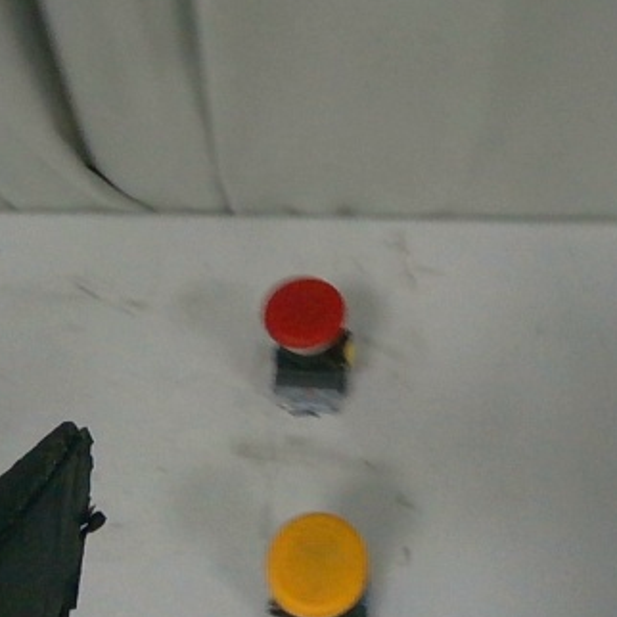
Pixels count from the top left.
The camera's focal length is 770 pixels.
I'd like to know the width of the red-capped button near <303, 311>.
0.036m

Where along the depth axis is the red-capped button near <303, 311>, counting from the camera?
0.347m

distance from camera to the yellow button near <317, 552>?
0.280m

